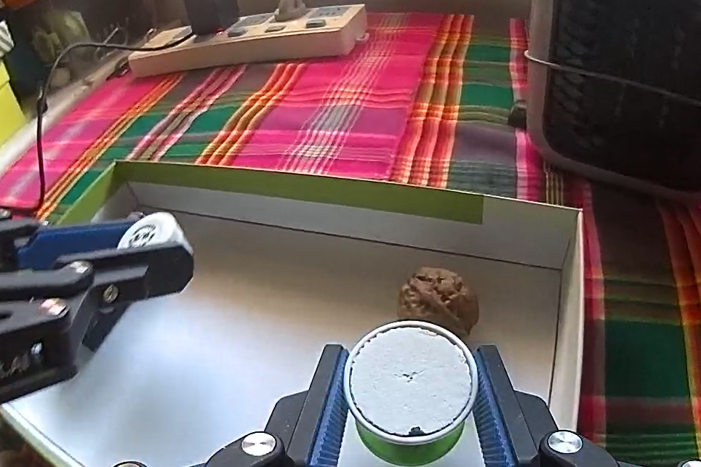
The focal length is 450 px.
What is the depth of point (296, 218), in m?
0.202
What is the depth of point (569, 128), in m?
0.198
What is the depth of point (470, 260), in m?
0.187
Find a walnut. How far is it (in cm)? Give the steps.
Location: (435, 295)
Edge pixels: (401, 287), (478, 311)
Size in pixels = √((478 - 401)² + (311 - 287)²) = 81 px
True size ≈ 2.8 cm
Distance = focal length × true size / size in pixels = 450 × 2.8 / 81 = 15.6 cm
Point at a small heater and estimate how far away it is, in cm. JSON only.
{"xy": [653, 29], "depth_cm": 14.9}
